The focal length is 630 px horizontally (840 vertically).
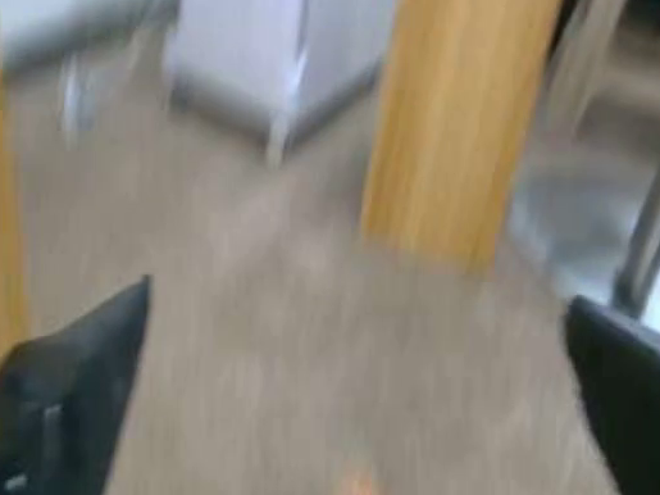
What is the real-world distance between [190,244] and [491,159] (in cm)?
50.3

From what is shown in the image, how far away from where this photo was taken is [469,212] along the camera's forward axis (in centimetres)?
108.3

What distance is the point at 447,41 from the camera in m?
0.995

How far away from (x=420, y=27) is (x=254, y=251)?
1.230 feet

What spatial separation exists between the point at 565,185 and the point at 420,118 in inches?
20.89

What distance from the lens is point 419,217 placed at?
3.634 feet

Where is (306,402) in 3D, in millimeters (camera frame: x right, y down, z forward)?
(-31, 156, 836)

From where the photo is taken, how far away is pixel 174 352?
85.7 centimetres

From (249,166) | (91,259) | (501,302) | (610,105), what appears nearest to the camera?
(91,259)

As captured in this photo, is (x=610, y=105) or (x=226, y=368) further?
(x=610, y=105)

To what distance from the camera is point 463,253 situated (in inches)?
43.73

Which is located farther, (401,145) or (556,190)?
(556,190)

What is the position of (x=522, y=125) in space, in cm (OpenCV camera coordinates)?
(30.1, -14.2, 101.7)

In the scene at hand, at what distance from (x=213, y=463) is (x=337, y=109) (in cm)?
93.2

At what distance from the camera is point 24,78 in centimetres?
136.1

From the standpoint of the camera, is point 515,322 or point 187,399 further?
point 515,322

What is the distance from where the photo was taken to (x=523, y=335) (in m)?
1.036

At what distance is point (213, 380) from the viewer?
83.1 centimetres

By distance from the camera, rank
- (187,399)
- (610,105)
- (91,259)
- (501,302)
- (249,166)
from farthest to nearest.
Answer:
1. (610,105)
2. (249,166)
3. (501,302)
4. (91,259)
5. (187,399)

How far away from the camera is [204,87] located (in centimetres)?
134.1

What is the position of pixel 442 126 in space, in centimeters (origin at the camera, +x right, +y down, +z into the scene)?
(18.1, -14.4, 104.1)

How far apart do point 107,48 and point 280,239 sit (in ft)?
2.429

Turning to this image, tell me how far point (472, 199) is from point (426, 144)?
0.347 feet
